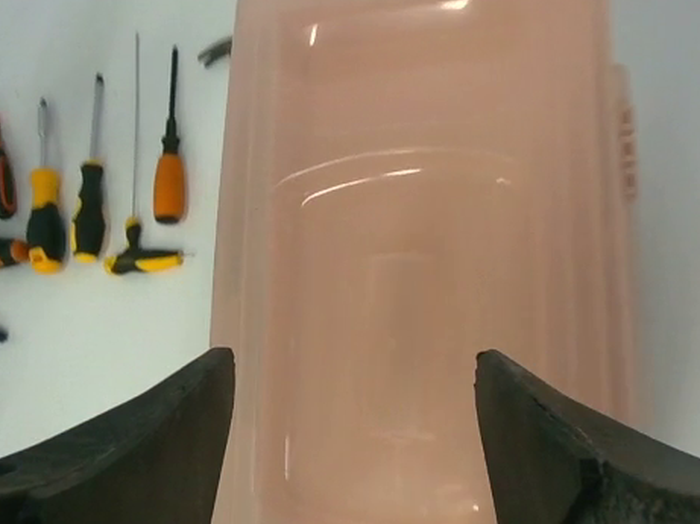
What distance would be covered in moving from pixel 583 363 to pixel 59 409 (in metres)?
0.492

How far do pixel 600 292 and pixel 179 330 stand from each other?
0.387 m

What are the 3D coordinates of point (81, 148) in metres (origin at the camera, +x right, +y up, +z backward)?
(-0.274, 0.116, -0.611)

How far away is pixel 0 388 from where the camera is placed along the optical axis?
0.579 metres

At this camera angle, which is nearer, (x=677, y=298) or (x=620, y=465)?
(x=620, y=465)

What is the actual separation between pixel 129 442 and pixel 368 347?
0.767 ft

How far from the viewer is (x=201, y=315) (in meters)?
0.533

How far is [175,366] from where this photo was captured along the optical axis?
53.0 centimetres

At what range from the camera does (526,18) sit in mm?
282

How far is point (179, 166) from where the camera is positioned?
1.832 feet

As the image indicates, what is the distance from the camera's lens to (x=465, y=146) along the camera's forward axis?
0.916 ft

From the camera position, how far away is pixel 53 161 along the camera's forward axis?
0.618m

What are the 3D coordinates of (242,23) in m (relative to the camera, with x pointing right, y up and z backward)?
(-0.059, 0.130, -0.328)

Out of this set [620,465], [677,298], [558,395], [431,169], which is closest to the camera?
[620,465]

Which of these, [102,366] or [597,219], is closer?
[597,219]

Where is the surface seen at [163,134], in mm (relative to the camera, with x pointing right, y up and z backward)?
(-182, 124, -585)

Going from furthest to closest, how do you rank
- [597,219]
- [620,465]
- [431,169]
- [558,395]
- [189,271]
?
[189,271], [431,169], [597,219], [558,395], [620,465]

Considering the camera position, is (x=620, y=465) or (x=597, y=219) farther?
(x=597, y=219)

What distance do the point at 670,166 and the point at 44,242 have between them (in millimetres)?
548

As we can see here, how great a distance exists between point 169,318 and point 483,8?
0.382 m

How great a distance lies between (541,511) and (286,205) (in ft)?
0.783

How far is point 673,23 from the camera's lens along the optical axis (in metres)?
0.465

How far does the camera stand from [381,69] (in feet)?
0.985
